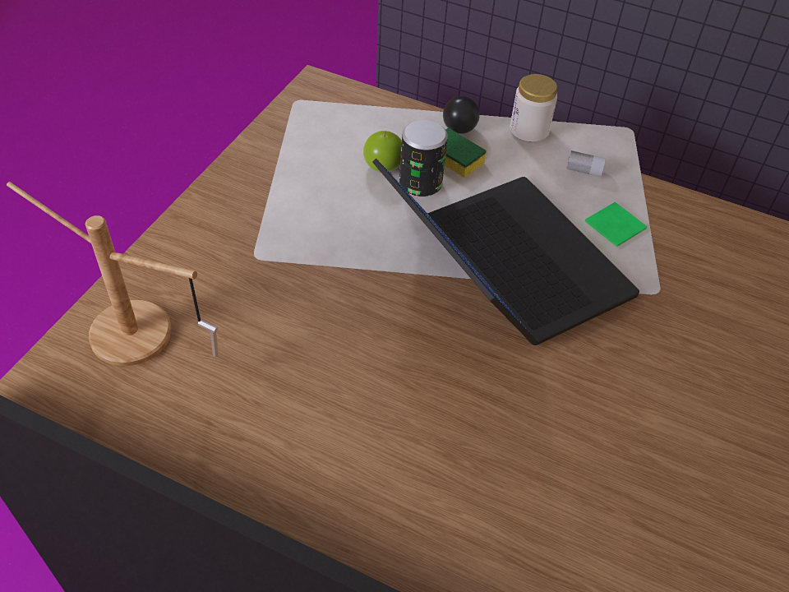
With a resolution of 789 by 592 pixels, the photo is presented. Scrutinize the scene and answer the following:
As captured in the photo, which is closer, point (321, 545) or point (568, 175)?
point (321, 545)

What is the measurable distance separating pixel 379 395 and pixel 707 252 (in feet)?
1.98

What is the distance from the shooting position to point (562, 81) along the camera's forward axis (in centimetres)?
181.8

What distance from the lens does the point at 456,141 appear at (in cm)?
146.5

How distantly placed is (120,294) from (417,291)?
1.415 feet

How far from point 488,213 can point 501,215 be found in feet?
0.07

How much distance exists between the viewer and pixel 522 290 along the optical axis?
4.157 ft

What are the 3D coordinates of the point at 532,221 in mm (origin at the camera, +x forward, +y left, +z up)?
(1367, -227, 122)

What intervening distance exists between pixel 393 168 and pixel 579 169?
325 millimetres

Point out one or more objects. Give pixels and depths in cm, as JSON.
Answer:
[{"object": "ball", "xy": [461, 114], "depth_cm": 147.6}, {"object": "tile", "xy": [615, 224], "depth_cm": 138.2}]

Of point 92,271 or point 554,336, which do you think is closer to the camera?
point 554,336

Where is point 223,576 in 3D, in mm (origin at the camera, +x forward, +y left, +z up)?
(1029, 210, -346)

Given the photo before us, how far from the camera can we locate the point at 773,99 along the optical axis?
1.64 metres

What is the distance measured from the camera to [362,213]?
1380mm

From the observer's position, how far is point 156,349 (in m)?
1.17

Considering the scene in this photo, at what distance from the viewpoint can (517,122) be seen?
58.95 inches

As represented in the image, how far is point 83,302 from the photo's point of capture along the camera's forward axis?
123.3 cm

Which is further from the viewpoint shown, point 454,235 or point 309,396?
point 454,235
